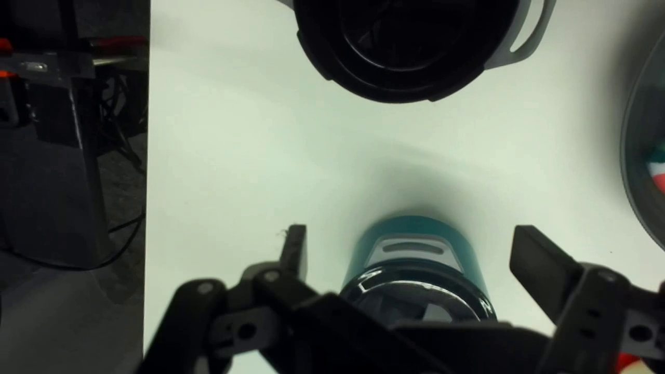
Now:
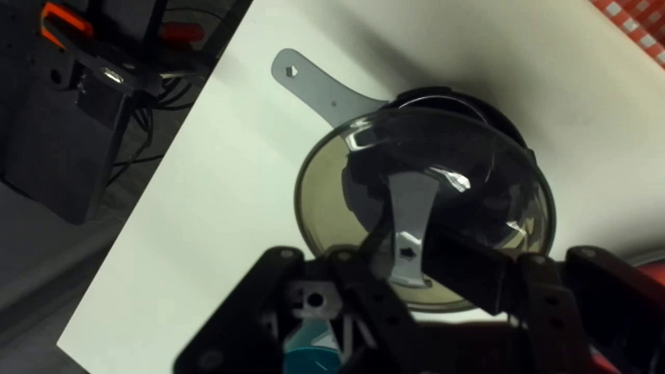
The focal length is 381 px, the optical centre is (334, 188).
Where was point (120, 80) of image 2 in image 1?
[43, 66]
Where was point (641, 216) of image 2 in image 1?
out of view
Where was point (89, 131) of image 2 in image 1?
[60, 160]
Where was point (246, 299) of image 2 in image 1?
on the gripper
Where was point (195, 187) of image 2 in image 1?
[190, 178]
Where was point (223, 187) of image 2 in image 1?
[216, 163]
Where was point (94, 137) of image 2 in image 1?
[68, 165]
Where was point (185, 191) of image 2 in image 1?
[183, 187]
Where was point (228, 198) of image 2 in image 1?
[226, 173]
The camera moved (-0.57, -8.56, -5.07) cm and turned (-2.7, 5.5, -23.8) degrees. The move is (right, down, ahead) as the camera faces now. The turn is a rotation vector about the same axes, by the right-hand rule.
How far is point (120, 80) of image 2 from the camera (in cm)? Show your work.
Same point in image 1: (43, 66)
Lens distortion: small
With the camera's turn undone = (43, 66) rotated by (2.7, -5.5, 23.8) degrees = (61, -91)
Shift in y = -91 − 80 = -171 px
Pixels from centre = -91 − 188 = -279 px
Depth = (focal length × move down − pixels from centre × move ahead) / shift = (381 × (-8.56) − (-279) × (-5.07)) / (-171) = (-3261.36 − 1414.53) / (-171) = -4675.89 / (-171) = 27.3 cm
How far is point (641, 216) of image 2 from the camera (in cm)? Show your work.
Same point in image 1: out of view, so can't triangulate
Depth ≈ 29.8 cm
